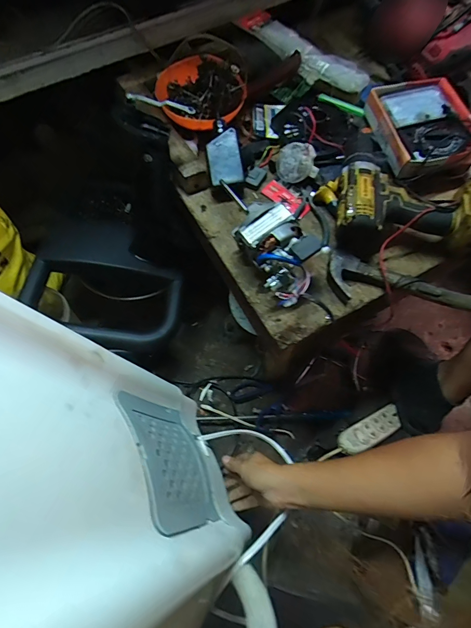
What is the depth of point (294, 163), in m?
0.55
